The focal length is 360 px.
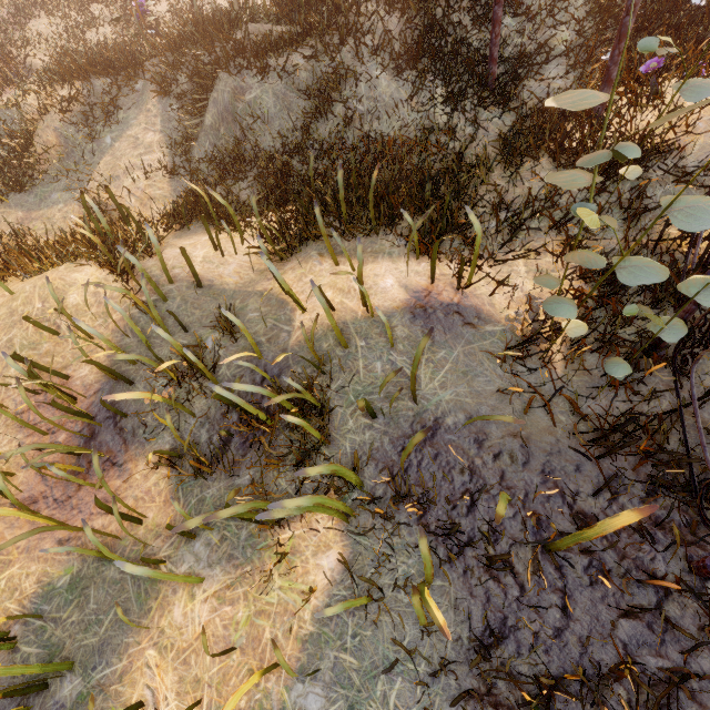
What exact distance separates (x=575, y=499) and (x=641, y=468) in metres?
0.70

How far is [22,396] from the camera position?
366 cm

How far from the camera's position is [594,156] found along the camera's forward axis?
8.66 feet

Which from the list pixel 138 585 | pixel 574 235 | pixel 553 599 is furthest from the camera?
pixel 574 235

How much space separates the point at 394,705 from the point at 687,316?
12.8ft

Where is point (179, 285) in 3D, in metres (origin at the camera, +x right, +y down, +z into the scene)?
(-2.77, -1.09, 5.59)

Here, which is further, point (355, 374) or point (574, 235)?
point (574, 235)

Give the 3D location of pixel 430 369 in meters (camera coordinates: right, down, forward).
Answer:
(0.83, 0.16, 3.88)

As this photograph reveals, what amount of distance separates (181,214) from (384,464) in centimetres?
639

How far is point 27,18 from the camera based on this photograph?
11.4 m

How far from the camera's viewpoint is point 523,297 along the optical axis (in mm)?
4461

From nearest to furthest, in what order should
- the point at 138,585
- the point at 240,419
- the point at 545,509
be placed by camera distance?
the point at 545,509
the point at 138,585
the point at 240,419

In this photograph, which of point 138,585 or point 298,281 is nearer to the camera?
point 138,585

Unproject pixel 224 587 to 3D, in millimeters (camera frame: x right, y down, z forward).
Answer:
(-1175, 2094, 3199)

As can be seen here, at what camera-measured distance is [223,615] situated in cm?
309

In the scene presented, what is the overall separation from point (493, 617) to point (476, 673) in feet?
1.23

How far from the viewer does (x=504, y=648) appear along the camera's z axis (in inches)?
102

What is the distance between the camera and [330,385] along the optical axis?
4.03m

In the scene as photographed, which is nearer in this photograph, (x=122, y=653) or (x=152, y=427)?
(x=122, y=653)

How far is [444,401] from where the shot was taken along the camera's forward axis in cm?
370

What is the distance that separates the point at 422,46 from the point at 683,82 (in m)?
5.31

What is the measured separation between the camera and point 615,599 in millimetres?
2592

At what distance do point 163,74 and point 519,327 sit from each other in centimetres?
993
